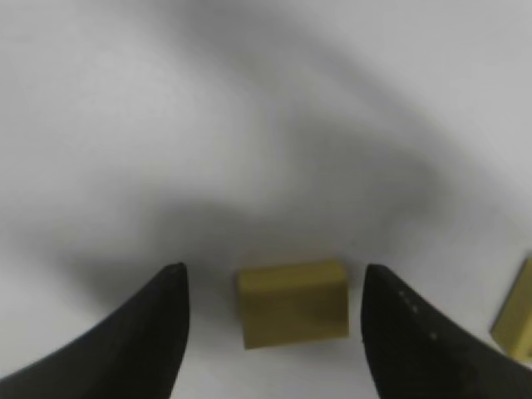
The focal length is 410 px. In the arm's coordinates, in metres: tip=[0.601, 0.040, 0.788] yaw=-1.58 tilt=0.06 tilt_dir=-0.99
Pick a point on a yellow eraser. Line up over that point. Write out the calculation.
Yellow eraser: pixel (293, 303)
Going straight down, the gripper lands at: (273, 293)
Offset right in the picture ~ 0.005 m
Offset up in the picture ~ -0.002 m
Picture right, in the arm's axes = (cos(yaw), sin(yaw)) = (cos(-1.58), sin(-1.58)) = (-0.009, -1.000)
Picture up, in the arm's axes = (-sin(yaw), cos(yaw)) = (1.000, -0.009)
Move = offset right * picture right + offset up * picture up = 0.005 * (-0.009, -1.000) + (-0.002) * (1.000, -0.009) = (-0.002, -0.005) m
Goal = tip + move = (0.601, 0.040) + (-0.002, -0.005) = (0.599, 0.035) m
Distance to move = sqrt((-0.002)**2 + (-0.005)**2) = 0.005 m
Lined up before the move (within 0.02 m)? 0.005 < 0.02, so yes
